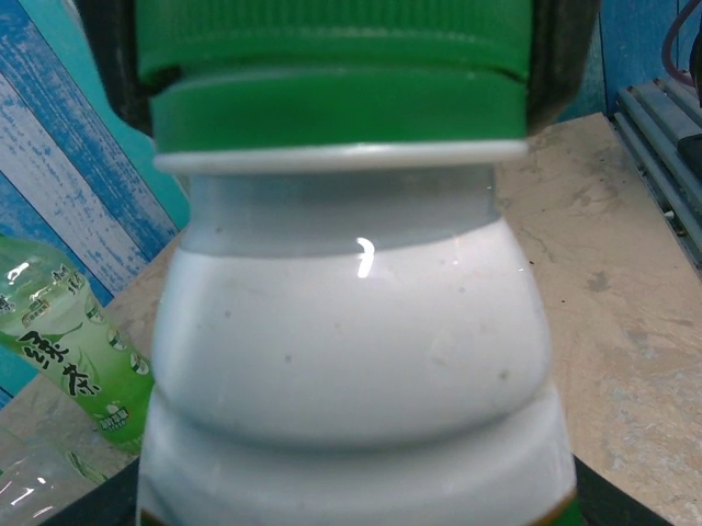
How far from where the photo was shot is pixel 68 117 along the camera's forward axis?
663 millimetres

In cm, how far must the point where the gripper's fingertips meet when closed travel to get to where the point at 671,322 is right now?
26.2

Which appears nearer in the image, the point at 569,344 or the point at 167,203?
the point at 569,344

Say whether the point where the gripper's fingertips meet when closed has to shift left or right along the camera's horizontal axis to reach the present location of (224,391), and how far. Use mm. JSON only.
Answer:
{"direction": "left", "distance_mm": 18}

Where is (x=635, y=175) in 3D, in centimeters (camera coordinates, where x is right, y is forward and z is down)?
(26.8, 40.2, -8.3)

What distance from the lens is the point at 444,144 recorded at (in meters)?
0.06

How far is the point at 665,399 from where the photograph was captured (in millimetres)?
230

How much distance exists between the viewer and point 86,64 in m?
0.70

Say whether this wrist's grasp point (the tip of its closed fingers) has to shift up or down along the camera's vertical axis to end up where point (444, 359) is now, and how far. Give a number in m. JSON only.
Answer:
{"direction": "up", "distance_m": 0.020}

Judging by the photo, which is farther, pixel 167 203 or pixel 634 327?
pixel 167 203

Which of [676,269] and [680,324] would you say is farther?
[676,269]

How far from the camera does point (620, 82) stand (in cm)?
57.2

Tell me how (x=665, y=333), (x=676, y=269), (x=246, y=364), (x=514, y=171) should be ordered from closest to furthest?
(x=246, y=364), (x=665, y=333), (x=676, y=269), (x=514, y=171)

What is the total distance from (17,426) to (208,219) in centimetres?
55.5

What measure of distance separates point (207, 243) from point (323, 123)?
0.084 feet

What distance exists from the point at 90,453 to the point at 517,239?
16.93 inches

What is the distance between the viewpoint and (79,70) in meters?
0.69

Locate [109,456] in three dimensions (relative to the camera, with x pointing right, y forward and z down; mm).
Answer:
(-210, 364, 166)

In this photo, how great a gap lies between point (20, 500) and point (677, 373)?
13.81 inches

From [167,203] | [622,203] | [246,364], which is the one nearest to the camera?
[246,364]

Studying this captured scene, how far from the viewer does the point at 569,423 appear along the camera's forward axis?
23.9 centimetres

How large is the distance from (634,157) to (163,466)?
547 mm

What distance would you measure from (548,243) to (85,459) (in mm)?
449

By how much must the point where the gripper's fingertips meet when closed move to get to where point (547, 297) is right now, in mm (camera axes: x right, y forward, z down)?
(146, 226, -8)

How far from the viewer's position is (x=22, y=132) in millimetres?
600

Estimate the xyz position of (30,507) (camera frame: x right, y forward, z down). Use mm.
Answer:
(-159, 209, 121)

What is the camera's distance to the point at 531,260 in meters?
0.36
